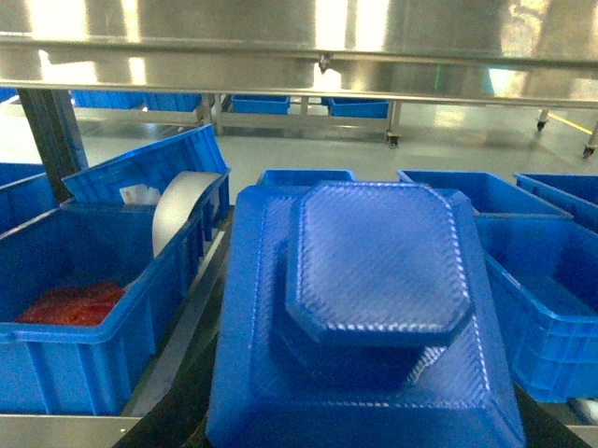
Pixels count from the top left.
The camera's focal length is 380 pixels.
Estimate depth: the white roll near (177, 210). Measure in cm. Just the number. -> 87.3
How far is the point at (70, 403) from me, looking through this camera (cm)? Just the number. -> 52.3
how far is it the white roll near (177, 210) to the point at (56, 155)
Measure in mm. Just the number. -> 420
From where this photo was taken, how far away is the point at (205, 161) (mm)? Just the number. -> 1099
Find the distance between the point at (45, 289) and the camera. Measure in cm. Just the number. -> 86.4
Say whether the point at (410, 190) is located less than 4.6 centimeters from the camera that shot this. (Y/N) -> N
